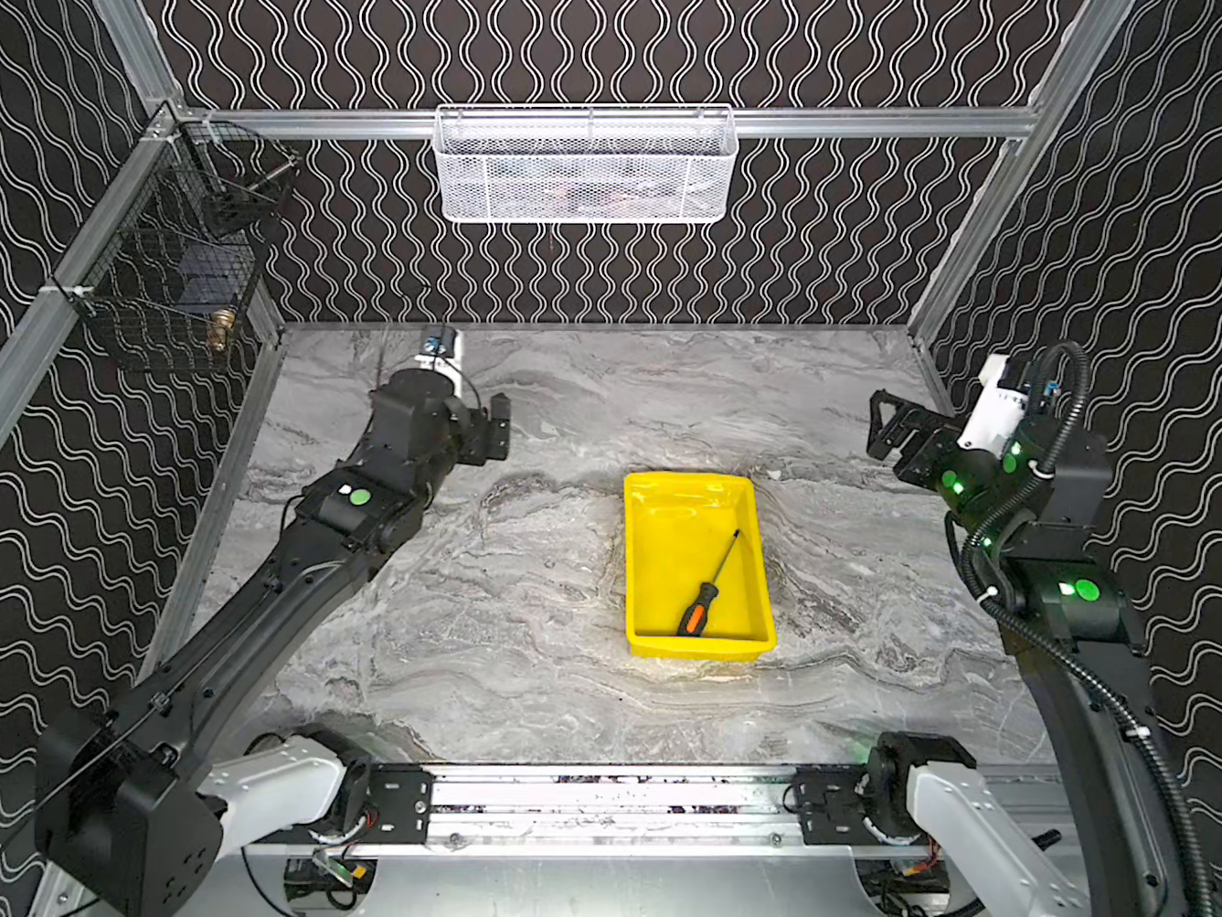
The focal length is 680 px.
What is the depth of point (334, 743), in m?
0.674
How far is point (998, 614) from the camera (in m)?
0.500
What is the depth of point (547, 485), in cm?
102.1
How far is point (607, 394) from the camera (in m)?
1.138
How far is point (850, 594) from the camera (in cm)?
91.9
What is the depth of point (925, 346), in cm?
127.0
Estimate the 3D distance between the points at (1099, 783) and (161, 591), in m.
1.032
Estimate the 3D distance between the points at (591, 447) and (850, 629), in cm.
43.8
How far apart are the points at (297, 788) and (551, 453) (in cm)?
57.9
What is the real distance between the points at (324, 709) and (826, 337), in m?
0.987
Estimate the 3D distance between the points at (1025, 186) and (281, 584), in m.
1.116
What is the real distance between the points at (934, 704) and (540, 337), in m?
0.790
